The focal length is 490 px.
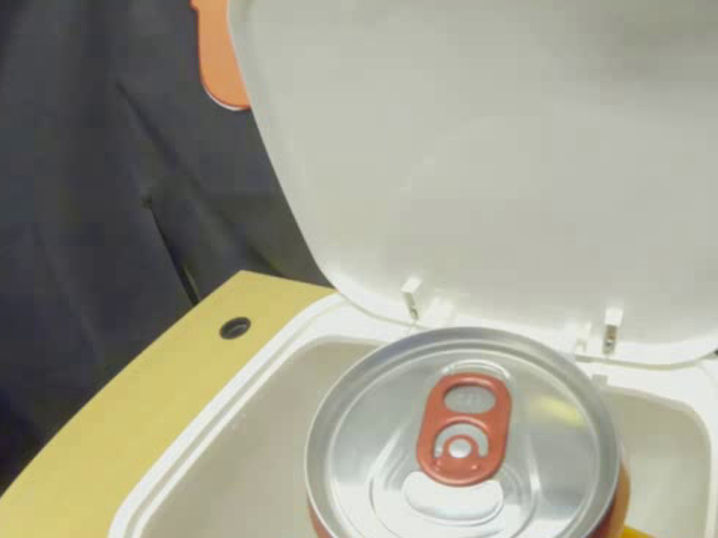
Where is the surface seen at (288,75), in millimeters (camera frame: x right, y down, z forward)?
(-31, -82, 164)

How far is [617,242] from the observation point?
13.8 cm

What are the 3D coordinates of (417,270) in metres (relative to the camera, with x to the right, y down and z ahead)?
(0.025, 0.001, 0.200)

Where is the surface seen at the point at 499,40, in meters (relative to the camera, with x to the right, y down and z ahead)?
(0.035, -0.076, 0.117)

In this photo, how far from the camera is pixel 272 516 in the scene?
0.659 ft

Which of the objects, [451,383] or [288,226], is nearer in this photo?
[451,383]

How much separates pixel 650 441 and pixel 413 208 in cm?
14.6

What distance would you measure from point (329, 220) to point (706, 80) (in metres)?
0.16

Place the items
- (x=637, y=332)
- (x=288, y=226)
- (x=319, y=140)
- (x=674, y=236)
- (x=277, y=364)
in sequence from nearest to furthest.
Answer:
(x=674, y=236) < (x=637, y=332) < (x=319, y=140) < (x=277, y=364) < (x=288, y=226)

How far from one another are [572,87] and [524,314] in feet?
0.35

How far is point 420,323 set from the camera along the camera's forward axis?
0.708ft

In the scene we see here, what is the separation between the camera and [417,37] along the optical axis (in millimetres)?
130

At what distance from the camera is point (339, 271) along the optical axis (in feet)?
0.75

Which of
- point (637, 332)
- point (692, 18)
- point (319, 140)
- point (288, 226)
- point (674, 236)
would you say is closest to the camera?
point (692, 18)

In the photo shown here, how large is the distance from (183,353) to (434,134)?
0.67 metres

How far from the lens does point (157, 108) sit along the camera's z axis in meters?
0.82

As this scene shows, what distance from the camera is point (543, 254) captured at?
0.16 m

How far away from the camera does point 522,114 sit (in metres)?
0.13

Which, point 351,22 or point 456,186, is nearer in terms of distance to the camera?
point 351,22

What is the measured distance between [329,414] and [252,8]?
15.9 cm

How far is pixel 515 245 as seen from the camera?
16.4 cm

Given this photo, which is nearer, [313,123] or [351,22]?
[351,22]

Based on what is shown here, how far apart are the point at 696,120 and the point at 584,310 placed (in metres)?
0.10
